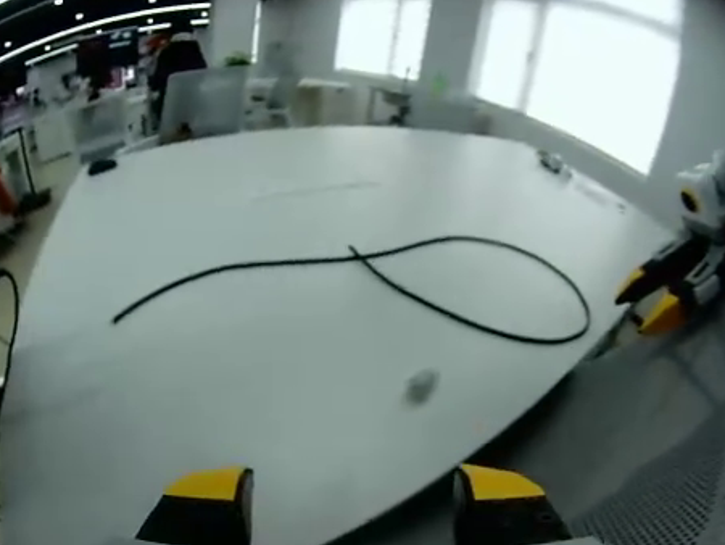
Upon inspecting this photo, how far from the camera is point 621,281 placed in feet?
2.078

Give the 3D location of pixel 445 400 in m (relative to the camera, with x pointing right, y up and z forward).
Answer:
(0.085, -0.127, 0.320)

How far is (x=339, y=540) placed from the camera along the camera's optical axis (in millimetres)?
195

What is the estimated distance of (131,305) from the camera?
0.361 metres

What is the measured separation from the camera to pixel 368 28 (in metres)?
3.496

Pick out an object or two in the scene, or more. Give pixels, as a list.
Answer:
- small grey cable gland (419,386)

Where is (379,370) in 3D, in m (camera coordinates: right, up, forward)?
(0.018, -0.101, 0.343)

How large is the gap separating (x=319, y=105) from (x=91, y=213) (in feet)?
9.727

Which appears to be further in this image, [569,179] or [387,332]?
[569,179]

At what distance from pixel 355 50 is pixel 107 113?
315.3 cm

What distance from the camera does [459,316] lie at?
1.404 feet

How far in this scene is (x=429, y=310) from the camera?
43.3 centimetres

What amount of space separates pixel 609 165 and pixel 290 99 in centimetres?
268.9

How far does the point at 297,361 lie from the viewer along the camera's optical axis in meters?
0.335

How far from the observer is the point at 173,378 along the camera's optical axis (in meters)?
0.290

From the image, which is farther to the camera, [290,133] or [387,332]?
[290,133]

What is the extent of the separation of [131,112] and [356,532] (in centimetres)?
284.3

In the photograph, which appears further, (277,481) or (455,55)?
(455,55)
